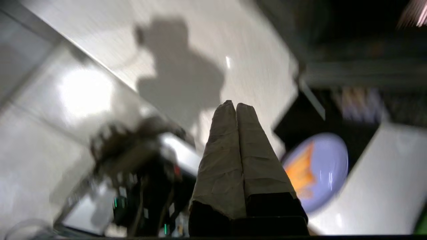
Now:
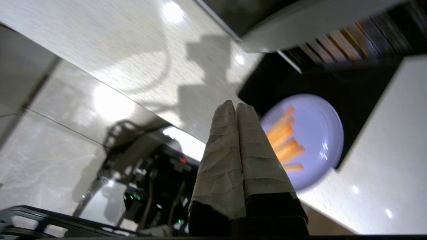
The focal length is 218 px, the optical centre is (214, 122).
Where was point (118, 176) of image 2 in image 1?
[109, 182]
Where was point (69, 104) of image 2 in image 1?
[58, 101]
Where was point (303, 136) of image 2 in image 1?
[316, 168]
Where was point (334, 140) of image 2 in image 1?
[340, 173]
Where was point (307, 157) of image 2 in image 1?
[316, 186]
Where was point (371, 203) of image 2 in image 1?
[355, 224]
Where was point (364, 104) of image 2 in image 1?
[363, 142]
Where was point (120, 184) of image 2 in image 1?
[108, 189]
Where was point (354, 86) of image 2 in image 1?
[358, 127]
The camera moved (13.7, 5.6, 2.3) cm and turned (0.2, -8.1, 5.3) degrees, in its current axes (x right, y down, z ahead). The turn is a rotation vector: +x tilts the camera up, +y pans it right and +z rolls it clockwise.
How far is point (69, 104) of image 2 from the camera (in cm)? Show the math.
Same point in image 1: (58, 101)
Lens distortion: small
With the camera's turn undone = (58, 101) rotated by (-0.2, 8.1, -5.3) degrees = (99, 115)
Disparity in x = 99 - 69 = 30 px
Pixels from centre = 99 - 214 = -115 px
Depth = (focal length * move right - pixels from centre * move ahead) / disparity = (218 * 13.7 - (-115) * 2.3) / 30 = (2986.6 - (-264.5)) / 30 = 3251.1 / 30 = 108.4 cm
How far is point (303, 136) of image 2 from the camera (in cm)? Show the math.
Same point in image 1: (316, 168)
Lens distortion: small
With the camera's turn undone = (316, 168) rotated by (-0.2, 8.1, -5.3) degrees = (361, 161)
Disparity in x = 361 - 303 = 58 px
Pixels from centre = 361 - 214 = 147 px
Depth = (focal length * move right - pixels from centre * move ahead) / disparity = (218 * 13.7 - 147 * 2.3) / 58 = (2986.6 - 338.1) / 58 = 2648.5 / 58 = 45.7 cm
